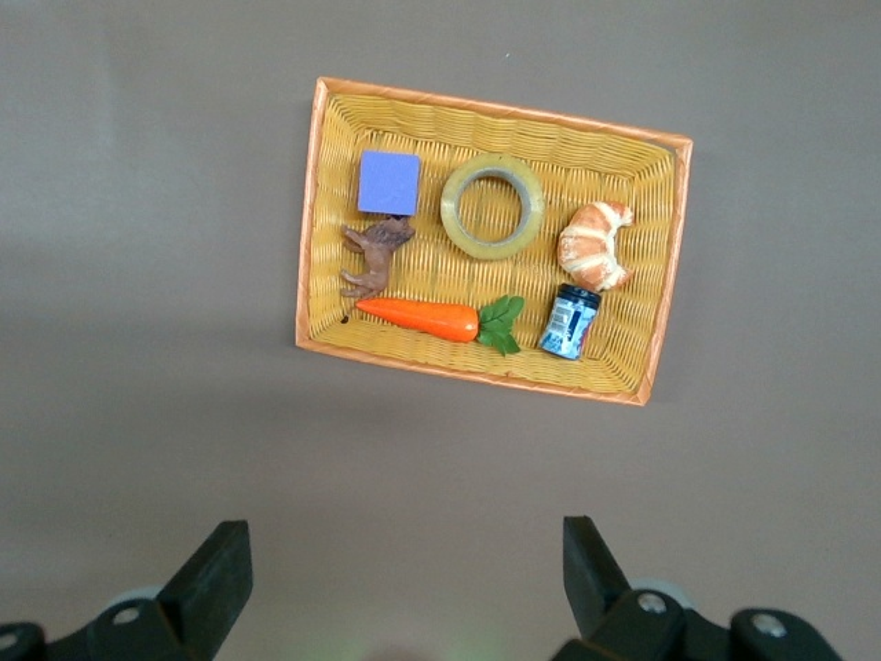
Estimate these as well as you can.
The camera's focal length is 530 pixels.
Question: How wide is the tape, so I know how far to open the claw?
a: 49 cm b: 23 cm c: 11 cm d: 103 cm
Answer: c

Question: What's the depth of the croissant in this frame?
a: 31 cm b: 57 cm
Answer: b

Question: Tell me how wide the basket is.
a: 40 cm b: 60 cm
Answer: a

Question: What's the z-distance of the tape from the camera?
a: 56 cm b: 17 cm c: 31 cm
Answer: a

Question: How far apart are the basket near (585, 161) and the croissant near (585, 247) in real space, point to point?
a: 4 cm b: 3 cm c: 6 cm d: 10 cm
Answer: d

Question: distance camera the basket
a: 37 cm b: 59 cm c: 23 cm d: 95 cm
Answer: b

